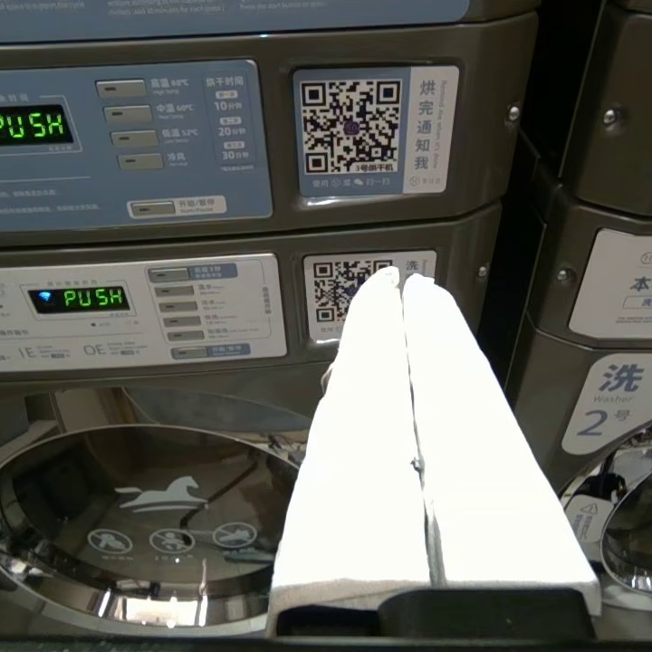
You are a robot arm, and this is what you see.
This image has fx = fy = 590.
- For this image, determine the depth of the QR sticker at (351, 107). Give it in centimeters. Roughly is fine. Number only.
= 37
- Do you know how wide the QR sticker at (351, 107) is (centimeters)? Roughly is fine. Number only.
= 6
